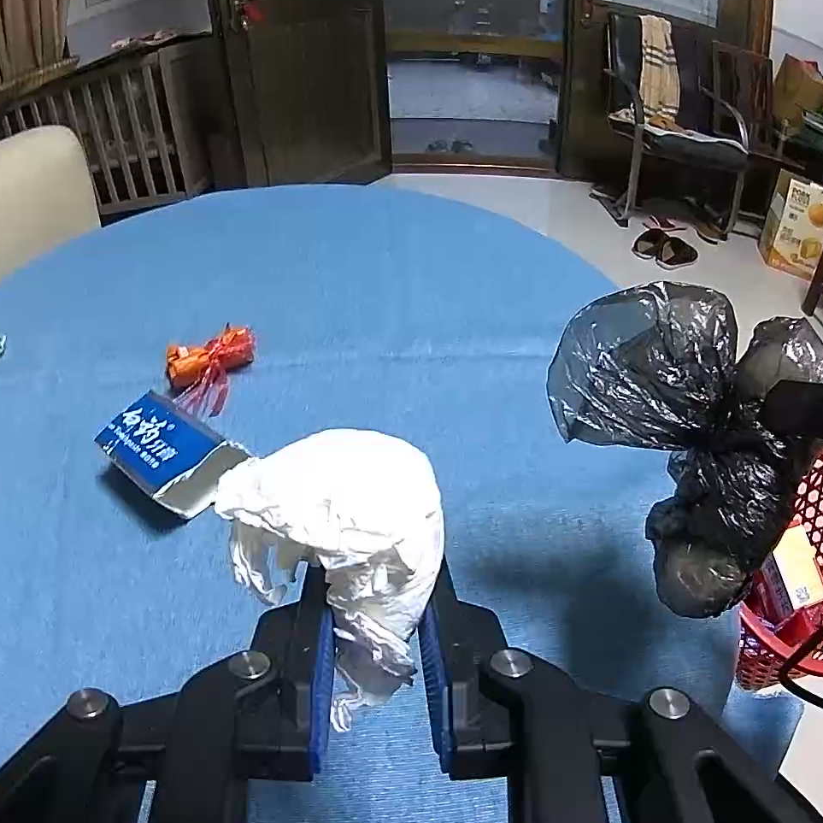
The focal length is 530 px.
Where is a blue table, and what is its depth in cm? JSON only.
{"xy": [371, 289], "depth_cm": 47.6}
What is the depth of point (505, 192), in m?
2.182
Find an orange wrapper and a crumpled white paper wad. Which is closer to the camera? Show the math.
Orange wrapper: at (208, 361), depth ≈ 36.5 cm
Crumpled white paper wad: at (345, 502), depth ≈ 9.9 cm
Depths: 9.9 < 36.5
Closer: crumpled white paper wad
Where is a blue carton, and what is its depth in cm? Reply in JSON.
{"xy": [166, 455], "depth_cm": 27.7}
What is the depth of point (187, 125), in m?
1.771
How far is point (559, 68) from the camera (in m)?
2.127
